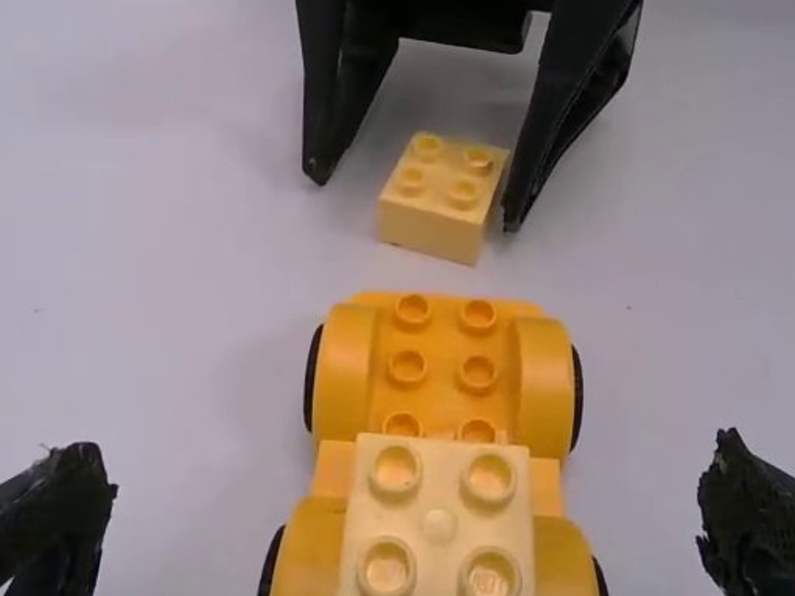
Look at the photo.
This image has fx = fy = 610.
**Camera-to-mounted block at pixel (439,525) range?**
100 mm.

**Tell me whether the mounted block at pixel (439,525) is above or below the gripper axis in the wrist view, and how far.**
Down 11 mm.

**From the jaws, how far left or right is the mounted block at pixel (439,525)?**
Right 6 mm.

